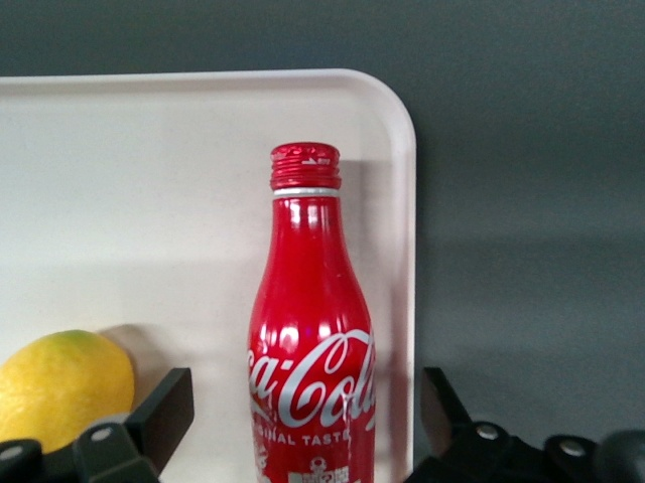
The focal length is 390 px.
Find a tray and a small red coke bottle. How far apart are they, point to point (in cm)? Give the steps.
Tray: pixel (152, 200), depth ≈ 19.3 cm
Small red coke bottle: pixel (309, 342), depth ≈ 13.9 cm
Gap across the image ≈ 9.9 cm
Depth gap = 19.3 − 13.9 = 5.4 cm
Total distance = √(gap across the image² + depth gap²) = √(9.9² + 5.4²) = 11.3 cm
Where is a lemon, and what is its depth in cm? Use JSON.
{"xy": [63, 386], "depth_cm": 15.8}
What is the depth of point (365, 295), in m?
0.19
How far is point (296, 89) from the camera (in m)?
0.19
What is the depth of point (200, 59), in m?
0.19
